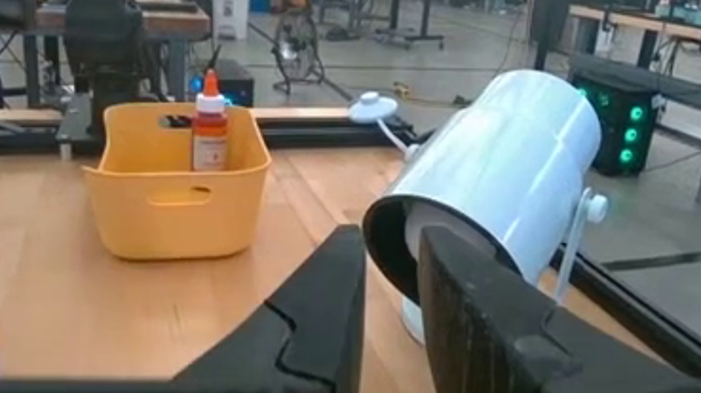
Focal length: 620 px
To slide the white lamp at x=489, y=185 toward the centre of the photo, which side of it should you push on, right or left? Right
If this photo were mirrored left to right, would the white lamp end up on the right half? No
